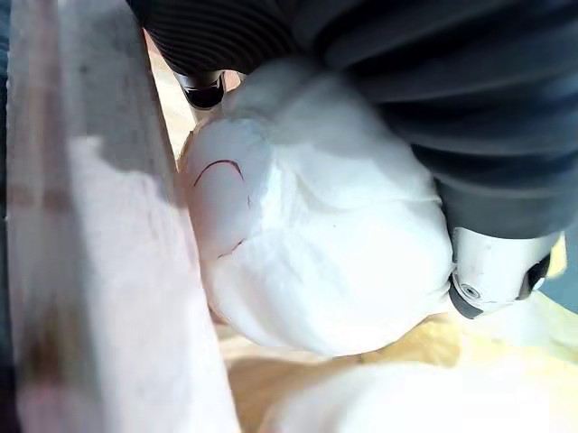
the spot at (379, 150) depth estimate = 62 millimetres.
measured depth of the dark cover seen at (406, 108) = 55 millimetres.
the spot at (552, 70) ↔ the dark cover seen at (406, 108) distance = 22 millimetres.
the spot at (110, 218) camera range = 55 millimetres.
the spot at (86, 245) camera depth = 52 millimetres.
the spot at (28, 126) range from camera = 62 millimetres.
